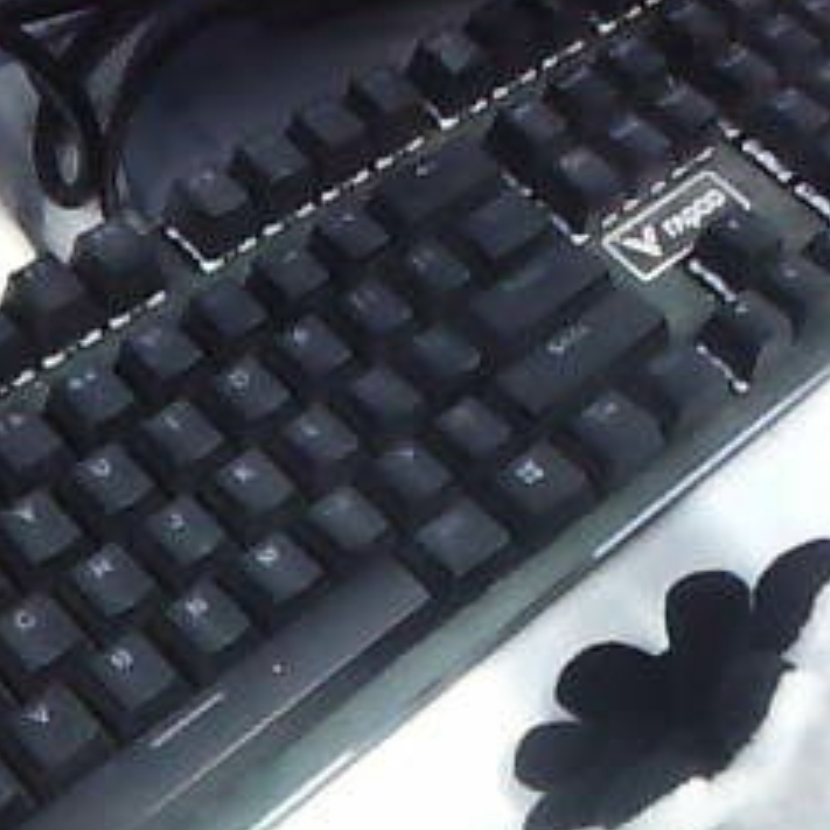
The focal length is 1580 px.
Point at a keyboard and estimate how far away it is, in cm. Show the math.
Pixel: (183, 509)
Endpoints: (61, 259), (345, 763)
Size in the image = √((345 - 61)² + (763 - 259)²) = 579 px
Physical size ≈ 13.0 cm
Distance = focal length × physical size / size in the image = 1580 × 13.0 / 579 = 35.5 cm
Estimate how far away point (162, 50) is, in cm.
44.4
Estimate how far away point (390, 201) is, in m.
0.385
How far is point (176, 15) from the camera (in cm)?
45.1
